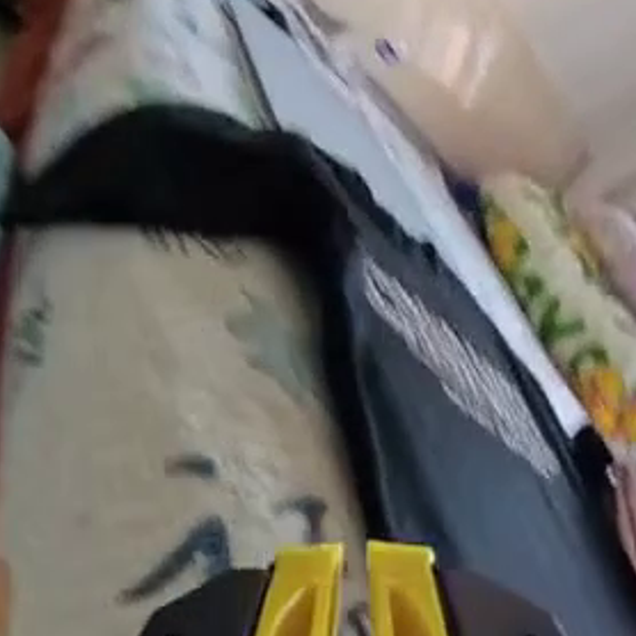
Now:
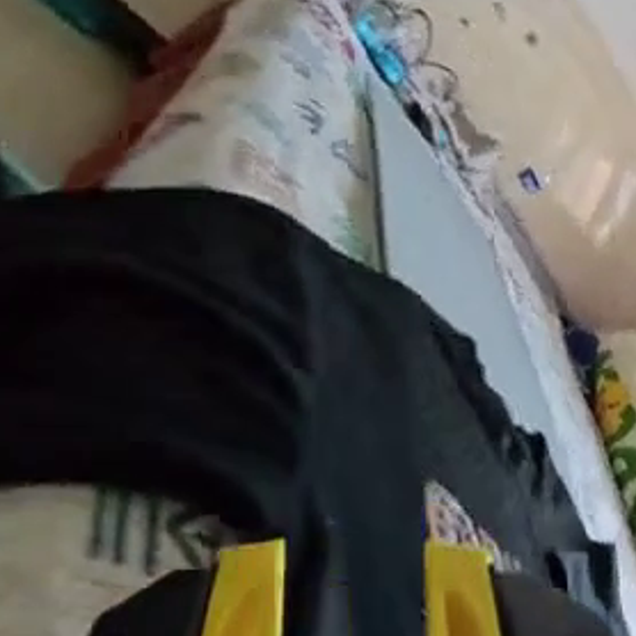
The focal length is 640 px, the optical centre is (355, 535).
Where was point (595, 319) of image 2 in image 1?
[474, 167]
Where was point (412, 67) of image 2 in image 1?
out of view
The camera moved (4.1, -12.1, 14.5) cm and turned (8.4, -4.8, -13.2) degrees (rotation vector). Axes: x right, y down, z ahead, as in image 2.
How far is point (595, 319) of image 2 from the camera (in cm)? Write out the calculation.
Match in image 1: (474, 167)
Lens distortion: too large to triangulate
Depth ≈ 234.8 cm
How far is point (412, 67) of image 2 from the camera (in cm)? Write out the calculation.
Match in image 1: out of view, so can't triangulate
Depth ≈ 126.8 cm
